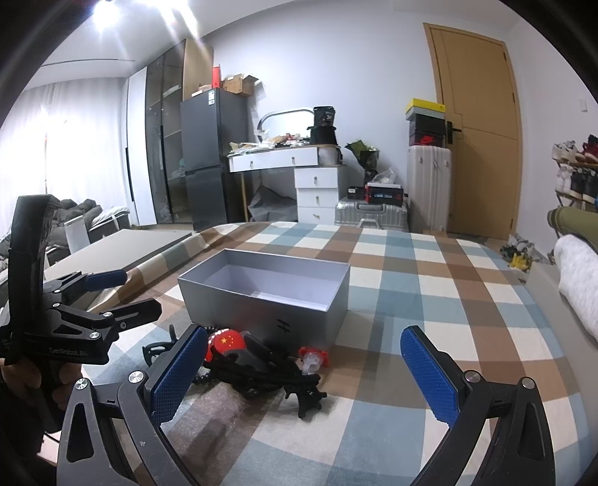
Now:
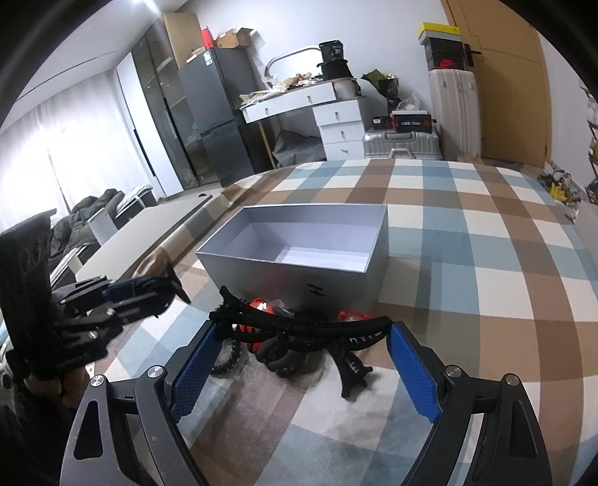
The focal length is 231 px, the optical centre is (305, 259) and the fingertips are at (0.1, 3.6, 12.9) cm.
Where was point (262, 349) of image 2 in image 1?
[230, 371]
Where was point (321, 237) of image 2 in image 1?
[289, 286]
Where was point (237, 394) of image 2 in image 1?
[201, 409]
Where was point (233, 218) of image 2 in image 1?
[214, 257]
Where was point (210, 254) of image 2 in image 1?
[192, 282]
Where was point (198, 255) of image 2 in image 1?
[179, 281]
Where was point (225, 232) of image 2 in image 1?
[205, 267]
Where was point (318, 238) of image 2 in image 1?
[286, 286]
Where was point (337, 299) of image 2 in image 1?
[299, 337]
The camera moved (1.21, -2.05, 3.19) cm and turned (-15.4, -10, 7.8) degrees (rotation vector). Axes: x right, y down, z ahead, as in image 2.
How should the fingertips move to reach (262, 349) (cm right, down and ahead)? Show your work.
Same point in image 1: (230, 371)
Lens distortion: too large to triangulate
Estimated depth ≈ 16.2 cm
Right of the camera ≈ -3.2 cm
Down from the camera ≈ 6.8 cm
From the fingertips = (right, down, depth) - fingertips = (-3.2, 6.8, 16.2) - (0.1, 3.6, 12.9) = (-3.3, 3.2, 3.3) cm
Between the fingers? no
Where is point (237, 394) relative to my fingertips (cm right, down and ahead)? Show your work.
Same point in image 1: (201, 409)
Lens distortion: too large to triangulate
Estimated depth ≈ 16.2 cm
Right of the camera ≈ -5.6 cm
Down from the camera ≈ 11.1 cm
From the fingertips = (right, down, depth) - fingertips = (-5.6, 11.1, 16.2) - (0.1, 3.6, 12.9) = (-5.7, 7.5, 3.3) cm
Between the fingers? no
